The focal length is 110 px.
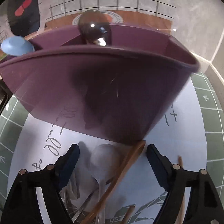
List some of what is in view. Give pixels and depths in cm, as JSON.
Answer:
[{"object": "wooden spoon", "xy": [122, 173], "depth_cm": 8.8}]

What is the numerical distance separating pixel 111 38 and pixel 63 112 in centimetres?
8.8

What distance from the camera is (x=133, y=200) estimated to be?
0.085 metres

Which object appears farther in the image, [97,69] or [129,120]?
[129,120]

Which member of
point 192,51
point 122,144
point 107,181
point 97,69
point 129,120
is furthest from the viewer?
point 192,51

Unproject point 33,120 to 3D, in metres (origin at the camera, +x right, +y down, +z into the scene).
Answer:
(-0.127, 0.012, 0.138)

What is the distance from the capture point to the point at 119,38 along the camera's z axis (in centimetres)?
8.9

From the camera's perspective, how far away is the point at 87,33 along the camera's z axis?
8.7 centimetres

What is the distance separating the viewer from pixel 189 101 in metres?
0.153

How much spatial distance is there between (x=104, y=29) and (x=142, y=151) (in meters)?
0.143

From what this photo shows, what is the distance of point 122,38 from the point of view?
88 mm

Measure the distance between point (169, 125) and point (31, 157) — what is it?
7.91 inches

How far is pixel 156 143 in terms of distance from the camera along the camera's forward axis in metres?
0.121

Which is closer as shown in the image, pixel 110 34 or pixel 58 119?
pixel 110 34

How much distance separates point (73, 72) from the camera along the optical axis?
0.160 ft

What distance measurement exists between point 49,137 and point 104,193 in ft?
0.331

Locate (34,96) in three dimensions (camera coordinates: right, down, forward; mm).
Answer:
(-73, -16, 80)

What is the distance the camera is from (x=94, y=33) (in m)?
0.086
